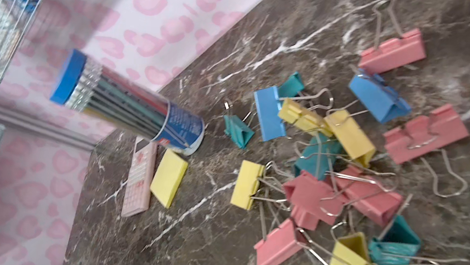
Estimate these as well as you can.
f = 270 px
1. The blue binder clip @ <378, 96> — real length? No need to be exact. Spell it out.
five centimetres
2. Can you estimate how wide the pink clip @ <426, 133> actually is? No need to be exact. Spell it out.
three centimetres
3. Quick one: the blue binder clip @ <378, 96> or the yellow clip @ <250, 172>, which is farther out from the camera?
the yellow clip
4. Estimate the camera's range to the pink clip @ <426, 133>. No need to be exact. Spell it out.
twenty centimetres
